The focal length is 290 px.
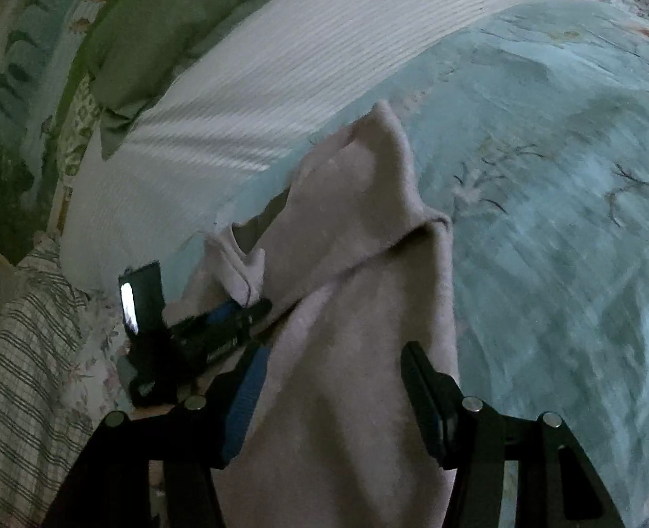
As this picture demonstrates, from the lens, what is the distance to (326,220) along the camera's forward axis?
0.305m

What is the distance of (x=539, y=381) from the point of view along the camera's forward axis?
106mm

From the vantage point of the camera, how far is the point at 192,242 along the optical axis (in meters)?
0.611

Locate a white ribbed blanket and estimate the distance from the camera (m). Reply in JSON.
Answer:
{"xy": [312, 71], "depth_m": 0.411}

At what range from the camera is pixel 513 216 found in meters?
0.164

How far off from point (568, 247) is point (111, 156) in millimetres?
706

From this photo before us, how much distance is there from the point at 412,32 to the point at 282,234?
406mm

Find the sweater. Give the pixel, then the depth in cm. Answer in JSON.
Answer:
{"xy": [345, 386], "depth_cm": 17.7}

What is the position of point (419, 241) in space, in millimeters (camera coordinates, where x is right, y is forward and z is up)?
(71, 208, 17)

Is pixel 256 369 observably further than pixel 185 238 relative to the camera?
No

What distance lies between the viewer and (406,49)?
37.5 centimetres

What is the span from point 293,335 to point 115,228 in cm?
63.0

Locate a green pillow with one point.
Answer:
(171, 24)

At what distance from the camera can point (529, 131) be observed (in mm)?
177

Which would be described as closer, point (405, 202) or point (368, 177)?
point (405, 202)

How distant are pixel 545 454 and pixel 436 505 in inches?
3.18

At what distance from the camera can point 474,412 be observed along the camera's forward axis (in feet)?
0.218

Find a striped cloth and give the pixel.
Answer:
(30, 339)

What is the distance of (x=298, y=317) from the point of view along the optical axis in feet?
0.834

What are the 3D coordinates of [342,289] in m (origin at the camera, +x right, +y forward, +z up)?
(0.015, 0.241, -0.022)

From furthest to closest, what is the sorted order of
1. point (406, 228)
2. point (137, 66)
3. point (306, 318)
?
point (137, 66) > point (306, 318) > point (406, 228)
